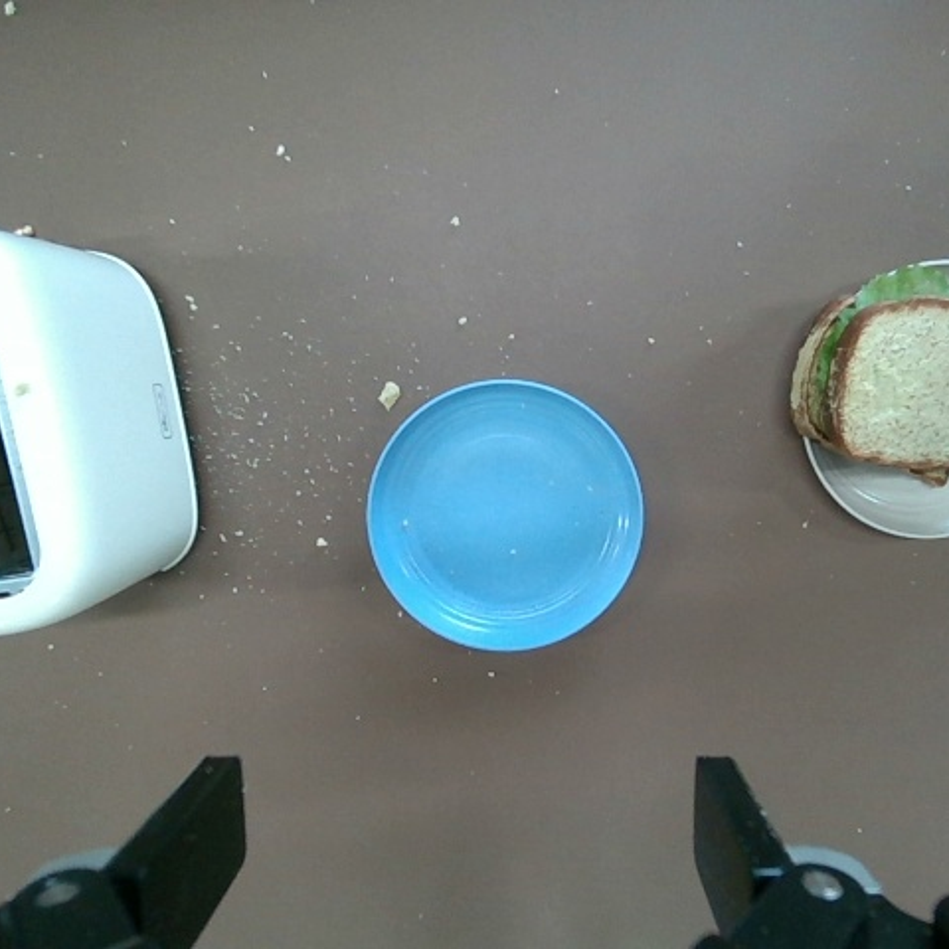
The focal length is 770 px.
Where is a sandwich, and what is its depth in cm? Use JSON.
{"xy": [912, 374], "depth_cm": 47.8}
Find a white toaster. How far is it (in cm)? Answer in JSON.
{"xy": [36, 465], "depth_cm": 39.9}
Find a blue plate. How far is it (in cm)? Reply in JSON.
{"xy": [507, 489], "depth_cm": 56.4}
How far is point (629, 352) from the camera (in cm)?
55.7
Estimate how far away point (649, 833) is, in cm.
61.4
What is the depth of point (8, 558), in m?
0.428
